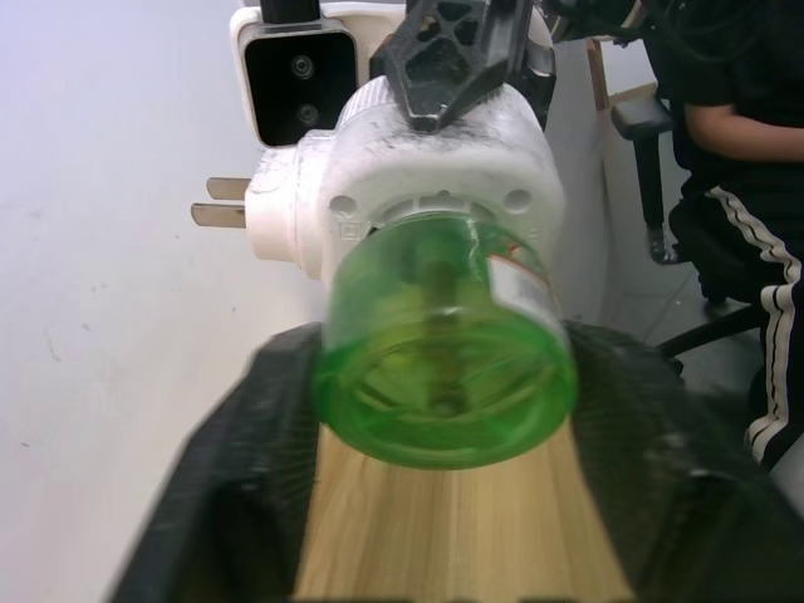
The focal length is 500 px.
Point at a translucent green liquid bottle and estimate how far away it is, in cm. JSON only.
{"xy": [447, 369], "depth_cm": 8.0}
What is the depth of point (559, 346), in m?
0.078
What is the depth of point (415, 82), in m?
0.100
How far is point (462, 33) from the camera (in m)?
0.106
